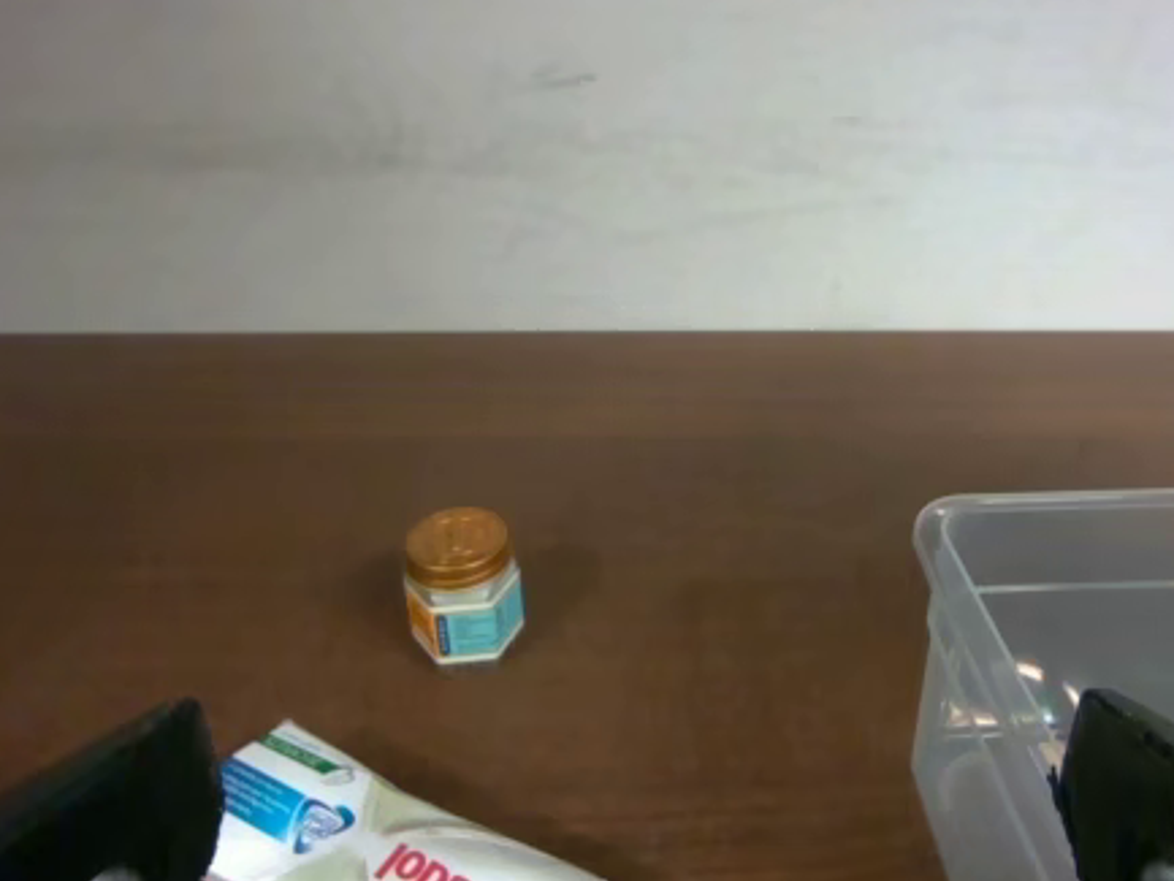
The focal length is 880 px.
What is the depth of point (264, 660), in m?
0.347
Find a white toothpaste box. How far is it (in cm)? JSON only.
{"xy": [340, 849], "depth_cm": 23.8}
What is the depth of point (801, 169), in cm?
57.8
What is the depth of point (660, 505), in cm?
44.3
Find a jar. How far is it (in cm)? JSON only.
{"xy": [462, 570], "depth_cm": 32.4}
